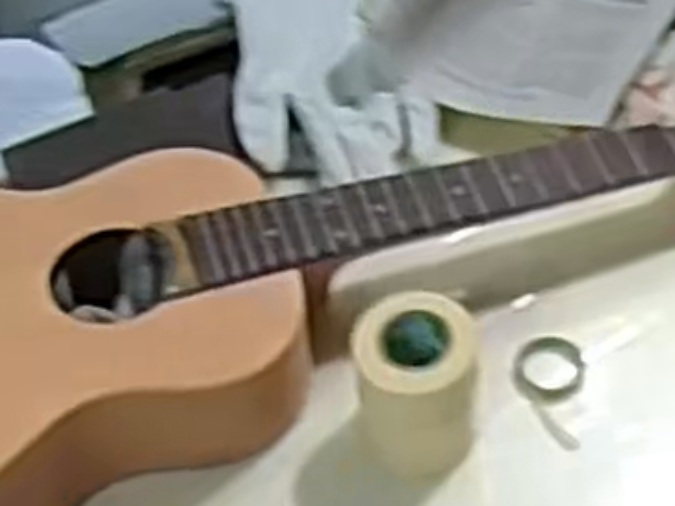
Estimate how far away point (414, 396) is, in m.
0.607
